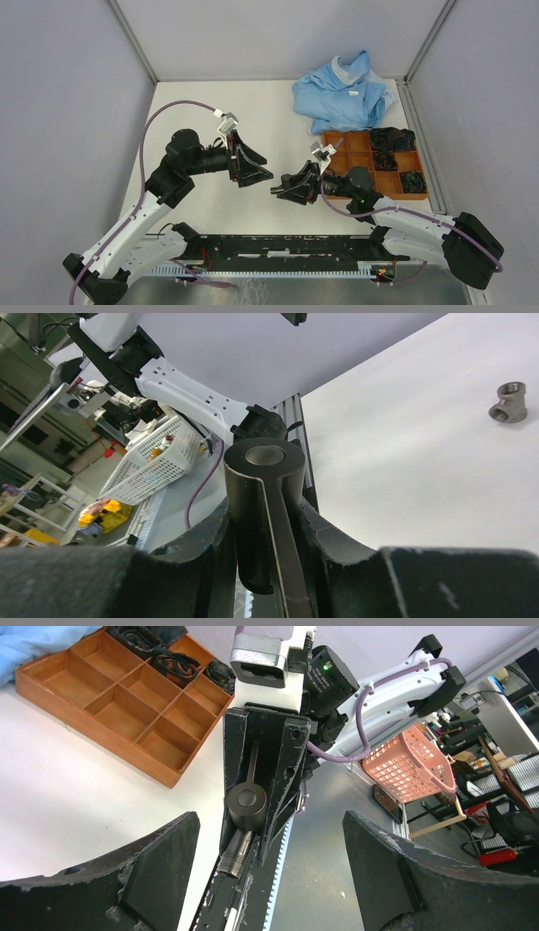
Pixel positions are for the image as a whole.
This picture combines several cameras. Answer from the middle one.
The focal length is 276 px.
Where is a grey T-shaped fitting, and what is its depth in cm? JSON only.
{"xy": [508, 402], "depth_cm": 32.6}
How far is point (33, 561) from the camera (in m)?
0.034
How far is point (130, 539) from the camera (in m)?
0.717
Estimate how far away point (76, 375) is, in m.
0.574
